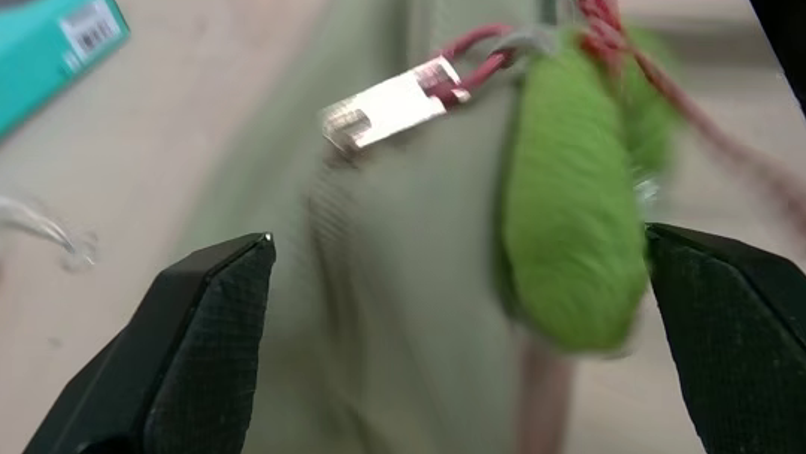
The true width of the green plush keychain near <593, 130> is 2cm.
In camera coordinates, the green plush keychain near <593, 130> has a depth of 10cm.
